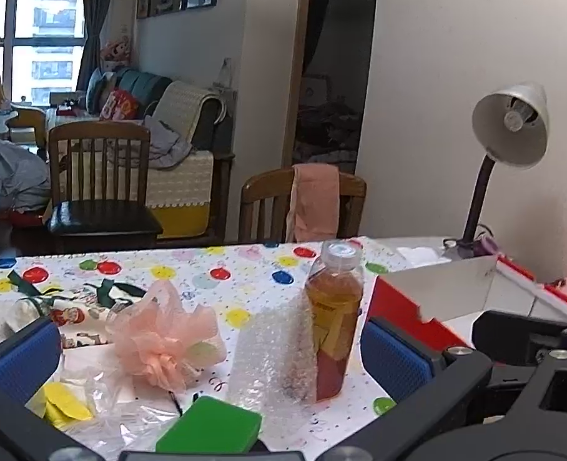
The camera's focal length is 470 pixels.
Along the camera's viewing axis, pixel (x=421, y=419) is 7.4 centimetres out.
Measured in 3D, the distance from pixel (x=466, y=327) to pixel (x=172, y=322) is 49.1 centimetres.
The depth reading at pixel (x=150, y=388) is 50.2 centimetres.
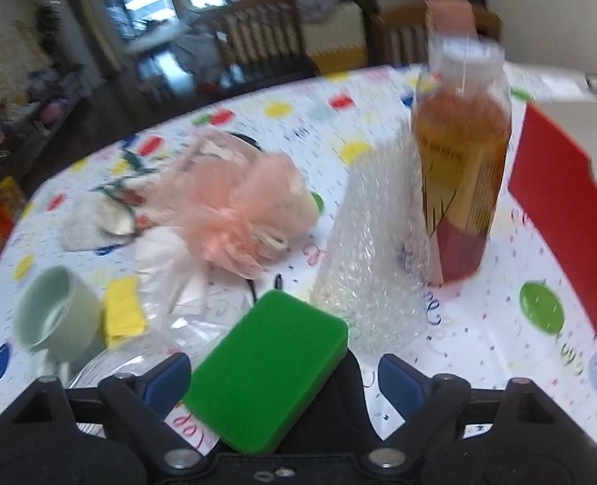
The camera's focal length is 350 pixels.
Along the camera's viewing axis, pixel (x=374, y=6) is 166.9 centimetres out.
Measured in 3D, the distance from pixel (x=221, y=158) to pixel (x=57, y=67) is 454.8 centimetres.
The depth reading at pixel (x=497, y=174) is 19.5 centimetres.
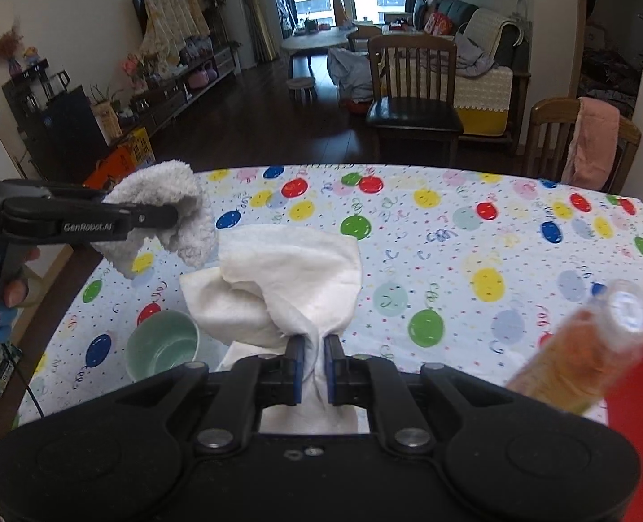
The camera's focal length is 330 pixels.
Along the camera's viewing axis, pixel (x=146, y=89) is 260.0 centimetres out.
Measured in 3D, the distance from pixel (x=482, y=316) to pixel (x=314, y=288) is 27.7 centimetres.
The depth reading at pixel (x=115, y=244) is 22.0 centimetres.
